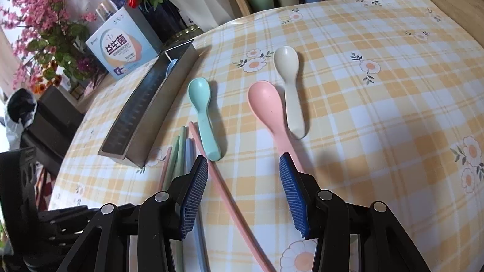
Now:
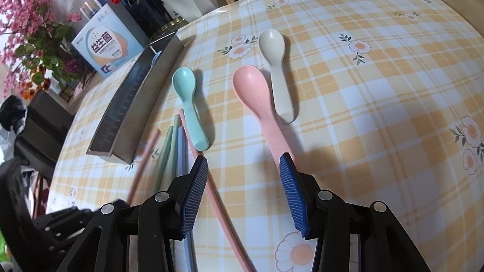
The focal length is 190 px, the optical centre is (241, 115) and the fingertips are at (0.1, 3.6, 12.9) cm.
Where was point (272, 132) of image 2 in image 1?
[284, 147]
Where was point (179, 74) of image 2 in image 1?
[194, 84]
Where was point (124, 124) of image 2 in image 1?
[138, 129]
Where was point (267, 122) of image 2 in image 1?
[279, 137]
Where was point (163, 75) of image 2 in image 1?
[178, 83]
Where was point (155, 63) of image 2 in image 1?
[171, 71]
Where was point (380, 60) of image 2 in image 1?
[389, 80]
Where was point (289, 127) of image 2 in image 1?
[300, 143]
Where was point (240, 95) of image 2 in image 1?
[254, 109]
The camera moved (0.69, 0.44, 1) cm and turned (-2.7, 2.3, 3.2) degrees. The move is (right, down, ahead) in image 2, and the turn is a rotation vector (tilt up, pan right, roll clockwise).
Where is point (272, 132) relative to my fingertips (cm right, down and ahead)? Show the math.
Same point in image 1: (284, 147)
Lens distortion: small
Without the rotation = (284, 147) rotated by (2.7, -2.3, -3.2) degrees = (277, 135)
Parallax in x = 277 - 272 = 5 px, too small to triangulate
Depth by eye ~ 16.2 cm
Right of the camera = (x - centre x) * depth / focal length = (272 - 241) * 16.2 / 190 = 2.6 cm
Down from the camera = (y - centre y) * depth / focal length = (132 - 115) * 16.2 / 190 = 1.4 cm
Offset = (right, down, depth) - fingertips = (2.6, 1.4, 16.2) - (0.1, 3.6, 12.9) = (2.5, -2.2, 3.3) cm
If I closed now, would that point be between the fingertips? no
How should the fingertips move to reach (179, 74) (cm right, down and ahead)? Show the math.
Same point in image 1: (194, 84)
Lens distortion: small
Without the rotation = (194, 84) rotated by (2.7, -2.3, -3.2) degrees = (183, 77)
Parallax in x = 183 - 179 = 4 px, too small to triangulate
Depth by eye ~ 27.4 cm
Right of the camera ~ -9.6 cm
Down from the camera ~ -6.2 cm
Offset = (right, down, depth) - fingertips = (-9.6, -6.2, 27.4) - (0.1, 3.6, 12.9) = (-9.7, -9.8, 14.5) cm
If I closed now, would that point be between the fingertips? no
